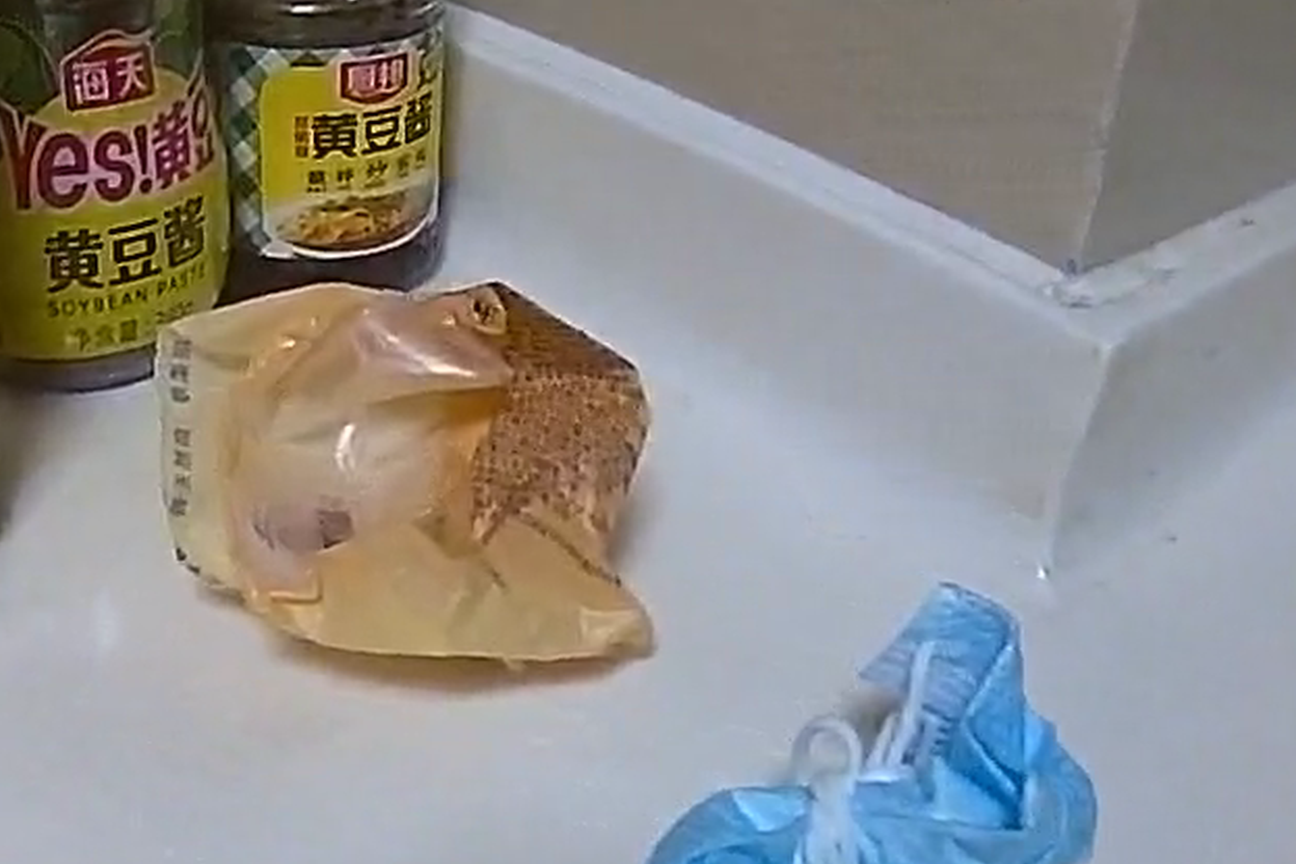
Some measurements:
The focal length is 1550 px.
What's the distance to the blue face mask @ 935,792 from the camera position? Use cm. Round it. About 21 centimetres.
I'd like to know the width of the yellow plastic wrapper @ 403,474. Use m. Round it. 0.08 metres wide.
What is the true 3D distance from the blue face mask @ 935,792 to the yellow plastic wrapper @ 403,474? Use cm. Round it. Roughly 10 centimetres in a straight line.
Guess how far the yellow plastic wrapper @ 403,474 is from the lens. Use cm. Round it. That's 26 centimetres.
